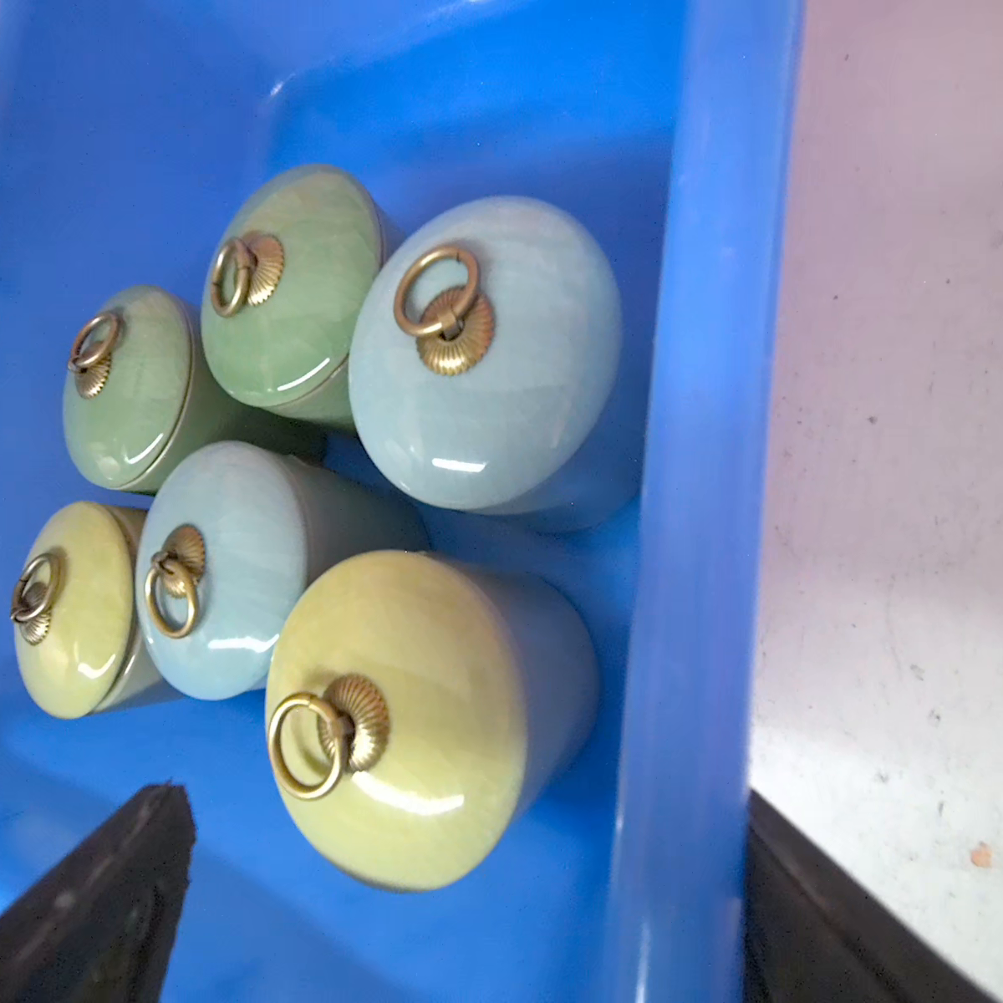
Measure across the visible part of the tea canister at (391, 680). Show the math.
Actual size: about 7.9 cm
Opposite edges: (300, 600), (531, 803)
Size in pixels = sqrt((531 - 300)^2 + (803 - 600)^2) = 308 px
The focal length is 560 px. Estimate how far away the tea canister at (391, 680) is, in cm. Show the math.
Depth = focal length * actual size / size in pixels = 560 * 7.9 / 308 = 14.4 cm
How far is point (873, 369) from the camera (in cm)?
18.5
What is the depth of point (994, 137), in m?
0.179
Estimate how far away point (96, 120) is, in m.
0.275
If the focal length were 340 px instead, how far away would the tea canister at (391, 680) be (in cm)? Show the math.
Depth = focal length * actual size / size in pixels = 340 * 7.9 / 308 = 8.7 cm
